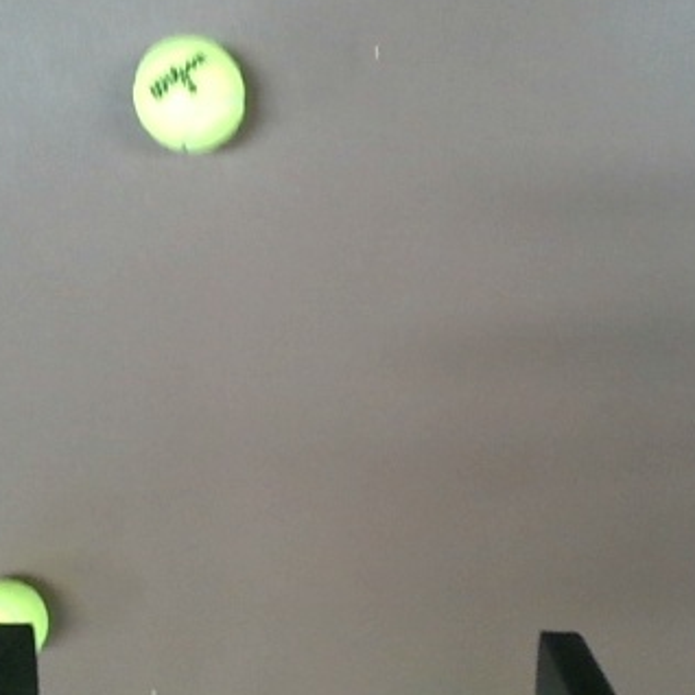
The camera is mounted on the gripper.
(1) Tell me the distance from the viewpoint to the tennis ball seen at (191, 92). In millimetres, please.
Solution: 504 millimetres
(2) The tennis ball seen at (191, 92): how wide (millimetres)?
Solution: 66 millimetres
